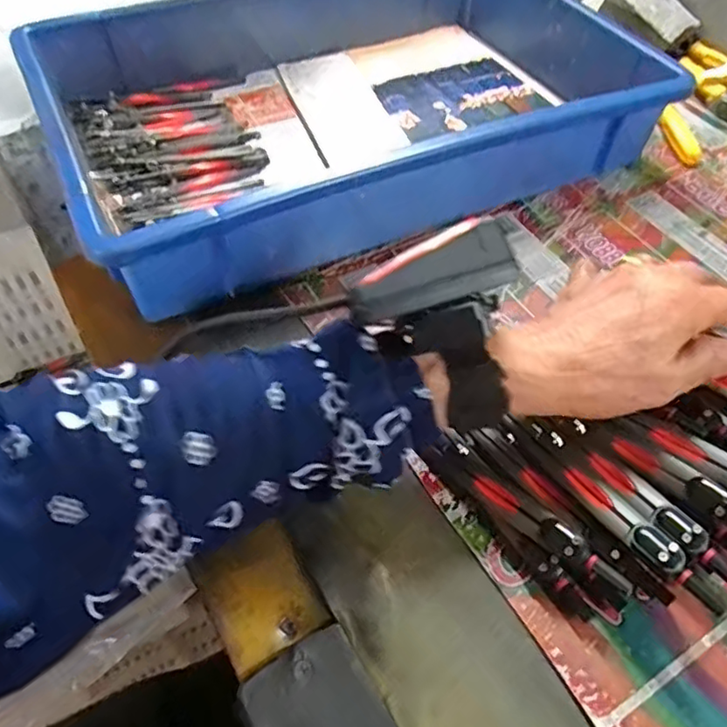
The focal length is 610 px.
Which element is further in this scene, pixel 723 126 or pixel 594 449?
pixel 723 126

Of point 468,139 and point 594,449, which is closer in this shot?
point 594,449

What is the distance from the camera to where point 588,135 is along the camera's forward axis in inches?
16.48

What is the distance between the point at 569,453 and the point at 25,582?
23.7cm

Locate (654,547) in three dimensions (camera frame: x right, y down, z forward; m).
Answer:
(0.122, 0.077, 0.254)

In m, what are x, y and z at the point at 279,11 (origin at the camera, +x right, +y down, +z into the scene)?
(-0.073, -0.306, 0.520)

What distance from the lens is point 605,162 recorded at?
45.4cm

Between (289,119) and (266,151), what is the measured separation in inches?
2.22

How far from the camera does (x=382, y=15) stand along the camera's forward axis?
570mm

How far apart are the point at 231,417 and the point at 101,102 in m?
0.383

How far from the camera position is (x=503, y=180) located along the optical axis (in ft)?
1.378

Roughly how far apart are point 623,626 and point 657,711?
0.109ft

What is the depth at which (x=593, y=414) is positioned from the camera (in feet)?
0.884

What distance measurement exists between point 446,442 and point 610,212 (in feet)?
0.810

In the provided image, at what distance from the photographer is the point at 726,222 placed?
44.0cm

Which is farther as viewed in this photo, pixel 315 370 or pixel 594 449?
pixel 594 449

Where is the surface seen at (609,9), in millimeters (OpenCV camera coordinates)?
(235, -339, 566)

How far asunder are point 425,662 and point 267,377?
14.1cm

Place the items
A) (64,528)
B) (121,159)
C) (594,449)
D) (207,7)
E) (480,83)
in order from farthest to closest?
(480,83) → (207,7) → (121,159) → (594,449) → (64,528)

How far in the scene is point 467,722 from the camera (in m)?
0.251

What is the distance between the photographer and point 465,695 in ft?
0.843

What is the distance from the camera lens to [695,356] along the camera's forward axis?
0.897ft

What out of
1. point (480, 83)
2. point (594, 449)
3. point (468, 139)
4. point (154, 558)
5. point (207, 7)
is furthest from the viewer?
point (480, 83)
